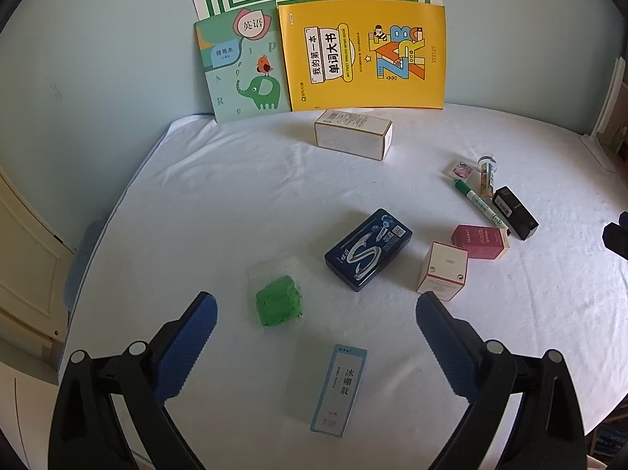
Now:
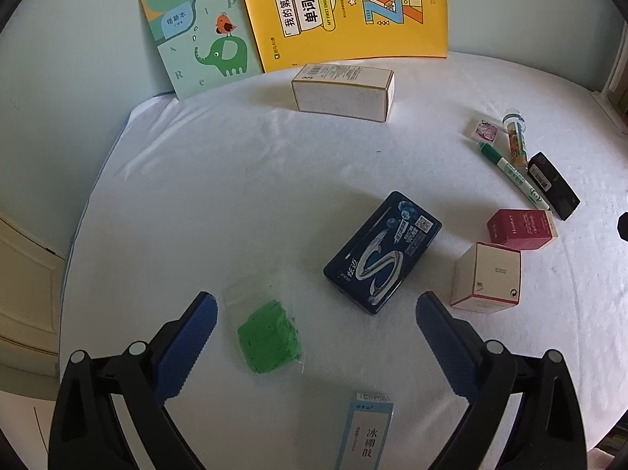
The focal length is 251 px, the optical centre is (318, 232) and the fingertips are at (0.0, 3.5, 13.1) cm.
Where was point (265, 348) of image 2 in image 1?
[275, 306]
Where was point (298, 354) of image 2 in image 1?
[300, 312]
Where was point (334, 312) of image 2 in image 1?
[329, 287]
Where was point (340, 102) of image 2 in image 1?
[349, 143]
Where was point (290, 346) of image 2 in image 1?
[295, 304]
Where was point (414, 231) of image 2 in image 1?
[391, 235]
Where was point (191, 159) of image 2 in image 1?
[225, 174]
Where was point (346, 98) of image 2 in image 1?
[353, 140]
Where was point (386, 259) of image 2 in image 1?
[369, 251]
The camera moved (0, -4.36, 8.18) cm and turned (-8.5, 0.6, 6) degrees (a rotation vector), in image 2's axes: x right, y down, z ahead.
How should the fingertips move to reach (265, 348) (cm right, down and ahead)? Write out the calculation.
Match in image 1: (275, 306)
Lens distortion: too large to triangulate
Depth by eye ≈ 16.7 cm
Right of the camera ≈ -3.9 cm
Down from the camera ≈ 8.5 cm
From the fingertips = (right, down, depth) − fingertips = (-3.9, 8.5, 16.7) − (0.0, 3.5, 13.1) = (-3.9, 5.0, 3.6) cm
Between the fingers? no
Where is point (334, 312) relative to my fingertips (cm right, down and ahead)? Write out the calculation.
Match in image 1: (329, 287)
Lens distortion: small
With the camera's turn undone = (329, 287) rotated by (8.5, -0.6, -6) degrees = (330, 248)
Shift in y = 248 − 312 = -64 px
Pixels from centre = 248 − 232 = 16 px
Depth = (focal length × move down − pixels from centre × move ahead) / shift = (251 × (-4.36) − 16 × 8.18) / (-64) = (-1094.36 − 130.88) / (-64) = -1225.24 / (-64) = 19.1 cm
Right of the camera ≈ 1.3 cm
Down from the camera ≈ 6.3 cm
From the fingertips = (right, down, depth) − fingertips = (1.3, 6.3, 19.1) − (0.0, 3.5, 13.1) = (1.3, 2.8, 6.0) cm
Between the fingers? no
